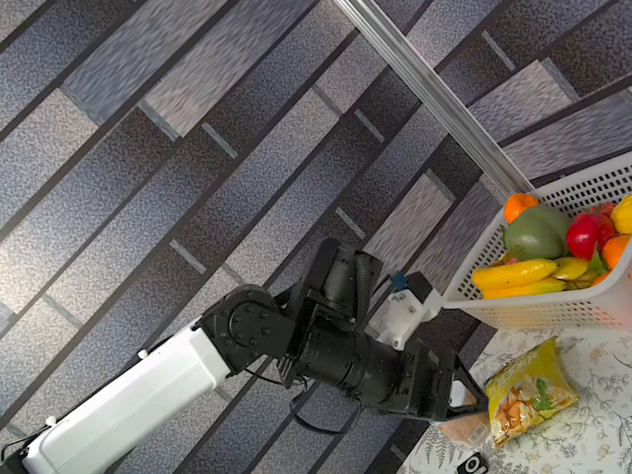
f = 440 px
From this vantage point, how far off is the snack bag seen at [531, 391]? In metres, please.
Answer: 0.571 metres
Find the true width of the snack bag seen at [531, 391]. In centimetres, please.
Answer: 10.8 centimetres
